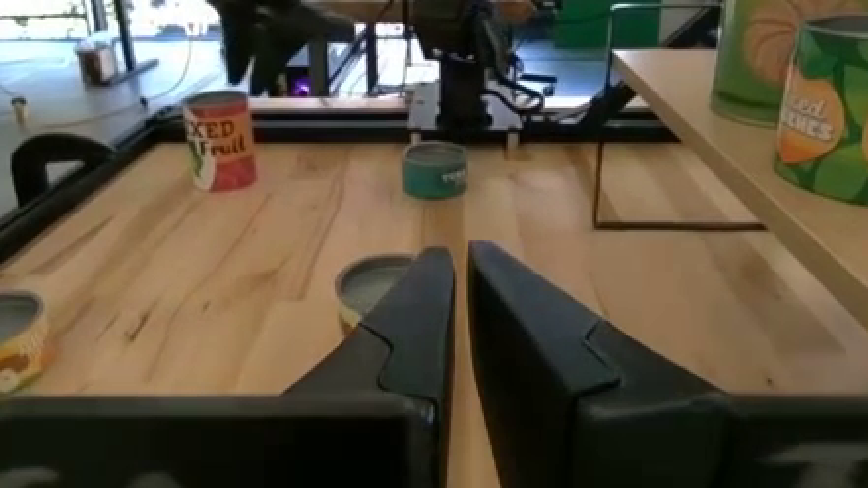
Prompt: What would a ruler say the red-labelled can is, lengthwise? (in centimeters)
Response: 9.6 centimeters.

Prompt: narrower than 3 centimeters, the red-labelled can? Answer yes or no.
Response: No.

